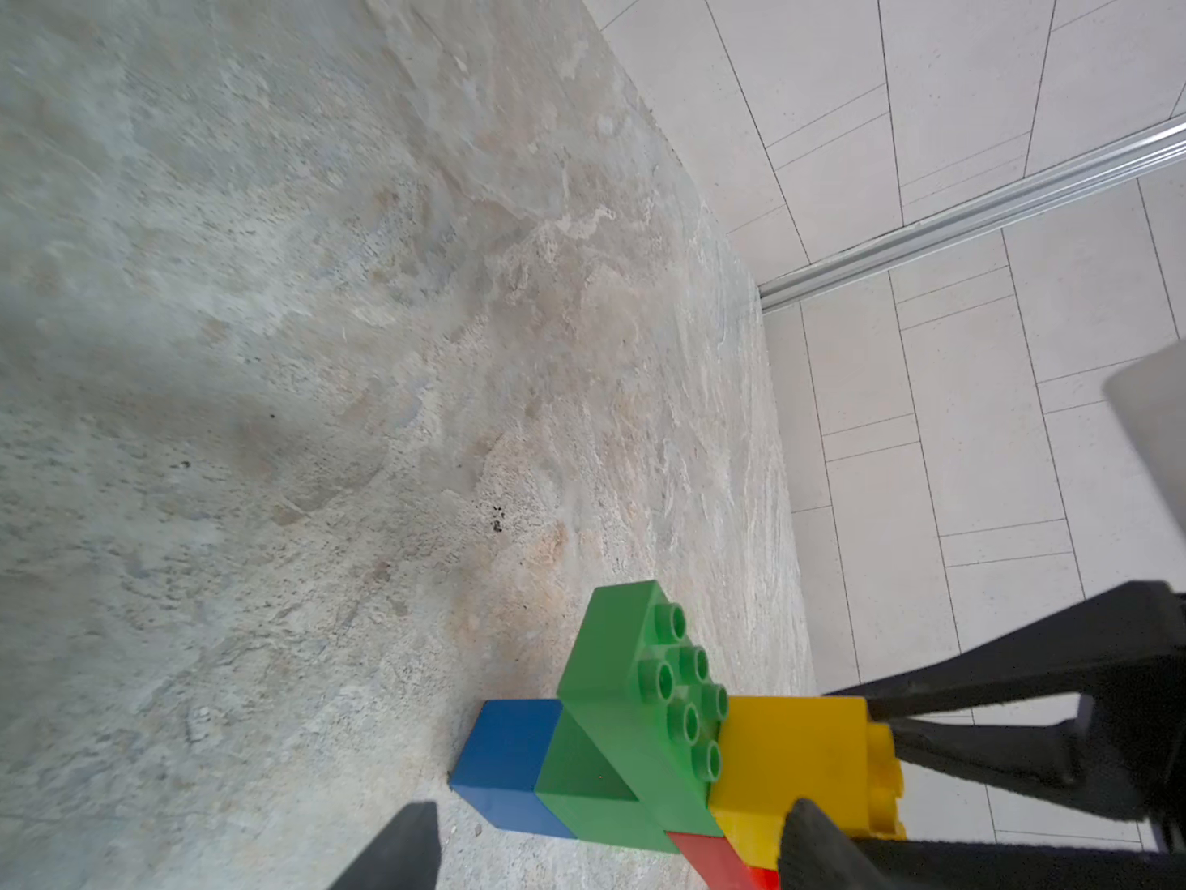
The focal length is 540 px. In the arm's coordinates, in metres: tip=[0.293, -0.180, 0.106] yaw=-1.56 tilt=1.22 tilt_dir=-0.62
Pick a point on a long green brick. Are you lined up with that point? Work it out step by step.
Long green brick: at (641, 673)
Spot straight below the gripper: (301, 799)
Gap right in the image: about 0.014 m
Gap up in the image: about 0.024 m
Image right, in the arm's axes = (cos(yaw), sin(yaw)) = (cos(-1.56), sin(-1.56)) = (0.011, -1.000)
Image up, in the arm's axes = (-sin(yaw), cos(yaw)) = (1.000, 0.011)
Move = gap right * image right + gap up * image up = 0.014 * (0.011, -1.000) + 0.024 * (1.000, 0.011) = (0.024, -0.014) m
Goal = tip + move = (0.293, -0.180) + (0.024, -0.014) = (0.317, -0.194) m
Length of the move = sqrt(0.024^2 + (-0.014)^2) = 0.028 m
Lined up (within 0.02 m)? 0.028 >= 0.02, so no
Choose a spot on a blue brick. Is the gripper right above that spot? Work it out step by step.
Blue brick: at (511, 759)
Spot straight below the gripper: (301, 799)
Gap right in the image: about 0.054 m
Gap up in the image: about 0.008 m
Image right, in the arm's axes = (cos(yaw), sin(yaw)) = (cos(-1.56), sin(-1.56)) = (0.011, -1.000)
Image up, in the arm's axes = (-sin(yaw), cos(yaw)) = (1.000, 0.011)
Move = gap right * image right + gap up * image up = 0.054 * (0.011, -1.000) + 0.008 * (1.000, 0.011) = (0.009, -0.054) m
Goal = tip + move = (0.293, -0.180) + (0.009, -0.054) = (0.302, -0.234) m
Length of the move = sqrt(0.009^2 + (-0.054)^2) = 0.055 m
Lined up (within 0.02 m)? 0.055 >= 0.02, so no
